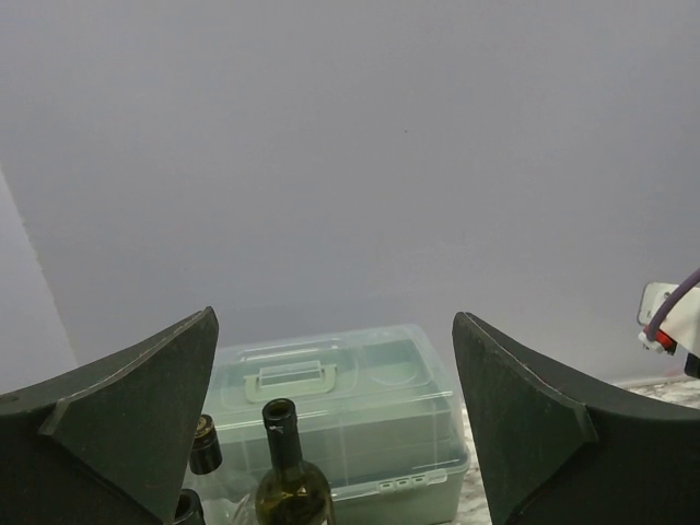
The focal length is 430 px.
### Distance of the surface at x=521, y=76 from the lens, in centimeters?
61.7 cm

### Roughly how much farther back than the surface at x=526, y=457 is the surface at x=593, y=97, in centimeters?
54.8 cm

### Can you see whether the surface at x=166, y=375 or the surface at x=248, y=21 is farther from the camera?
the surface at x=248, y=21

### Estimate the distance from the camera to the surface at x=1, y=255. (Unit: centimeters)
56.1 cm

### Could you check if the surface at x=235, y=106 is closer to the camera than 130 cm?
yes

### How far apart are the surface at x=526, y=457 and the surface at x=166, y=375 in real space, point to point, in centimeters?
8.6 cm

